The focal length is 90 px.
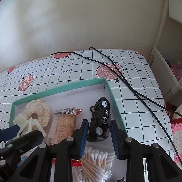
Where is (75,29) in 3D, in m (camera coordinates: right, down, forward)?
(-0.059, -0.223, 0.280)

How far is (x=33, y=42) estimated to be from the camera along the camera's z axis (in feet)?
0.993

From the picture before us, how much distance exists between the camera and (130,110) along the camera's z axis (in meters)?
0.159

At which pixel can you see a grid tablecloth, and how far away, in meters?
[81, 64], 0.245 meters

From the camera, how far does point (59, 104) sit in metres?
0.177

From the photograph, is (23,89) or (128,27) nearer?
(23,89)

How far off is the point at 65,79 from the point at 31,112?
11.0cm

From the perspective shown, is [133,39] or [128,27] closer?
[128,27]

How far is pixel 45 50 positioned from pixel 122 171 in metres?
0.462

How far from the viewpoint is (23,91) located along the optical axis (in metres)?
0.217

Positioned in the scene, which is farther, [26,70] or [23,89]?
[26,70]

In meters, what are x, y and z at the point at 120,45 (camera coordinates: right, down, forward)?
(0.110, -0.182, 0.318)

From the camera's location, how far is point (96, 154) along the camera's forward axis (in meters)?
0.103

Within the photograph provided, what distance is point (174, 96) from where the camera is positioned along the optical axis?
0.191m

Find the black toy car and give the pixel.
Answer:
(100, 121)

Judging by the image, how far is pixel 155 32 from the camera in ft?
0.767

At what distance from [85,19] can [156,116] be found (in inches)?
13.81

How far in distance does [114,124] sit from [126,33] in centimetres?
32.3

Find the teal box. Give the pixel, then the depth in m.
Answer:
(118, 113), 0.132 m

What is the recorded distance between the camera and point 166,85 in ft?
0.728
